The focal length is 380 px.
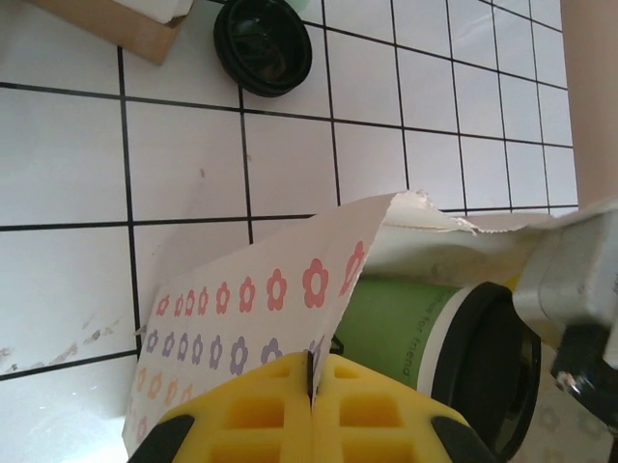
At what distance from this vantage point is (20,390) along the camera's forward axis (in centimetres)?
25.8

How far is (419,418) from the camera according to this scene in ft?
0.21

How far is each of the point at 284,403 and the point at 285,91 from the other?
318 mm

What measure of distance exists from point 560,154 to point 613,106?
135 millimetres

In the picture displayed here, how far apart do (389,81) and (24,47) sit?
0.35 meters

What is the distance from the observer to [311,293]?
10.8 cm

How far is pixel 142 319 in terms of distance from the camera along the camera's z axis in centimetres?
29.9

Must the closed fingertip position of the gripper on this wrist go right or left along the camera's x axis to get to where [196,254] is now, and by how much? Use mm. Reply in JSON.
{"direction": "left", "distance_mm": 95}

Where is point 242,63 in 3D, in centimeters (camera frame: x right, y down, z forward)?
(-5.3, -14.2, 31.6)

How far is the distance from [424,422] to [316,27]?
416 millimetres

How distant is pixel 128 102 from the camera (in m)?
0.30

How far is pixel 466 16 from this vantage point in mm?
523

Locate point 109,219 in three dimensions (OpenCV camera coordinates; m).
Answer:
(-0.152, -0.011, 0.291)

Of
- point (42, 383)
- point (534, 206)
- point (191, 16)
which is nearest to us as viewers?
point (42, 383)

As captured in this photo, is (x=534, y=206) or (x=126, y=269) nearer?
(x=126, y=269)

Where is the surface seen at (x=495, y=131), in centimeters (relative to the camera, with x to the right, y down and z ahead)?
(26.8, -14.5, 53.9)

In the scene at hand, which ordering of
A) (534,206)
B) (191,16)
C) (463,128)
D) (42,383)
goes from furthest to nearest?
(534,206) → (463,128) → (191,16) → (42,383)

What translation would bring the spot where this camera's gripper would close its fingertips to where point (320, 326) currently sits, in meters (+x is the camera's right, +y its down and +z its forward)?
(0.002, -0.010, 0.004)

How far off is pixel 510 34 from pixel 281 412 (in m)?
0.68

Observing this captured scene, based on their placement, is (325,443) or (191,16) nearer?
(325,443)

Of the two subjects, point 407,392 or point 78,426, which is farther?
point 78,426

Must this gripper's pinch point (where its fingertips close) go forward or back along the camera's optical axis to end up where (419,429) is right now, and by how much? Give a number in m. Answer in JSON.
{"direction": "back", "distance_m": 0.034}

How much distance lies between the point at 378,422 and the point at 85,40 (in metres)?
0.34

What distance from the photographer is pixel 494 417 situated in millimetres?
165

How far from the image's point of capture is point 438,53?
19.25 inches

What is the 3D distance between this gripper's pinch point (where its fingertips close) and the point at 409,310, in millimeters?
101

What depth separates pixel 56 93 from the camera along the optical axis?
0.28 m
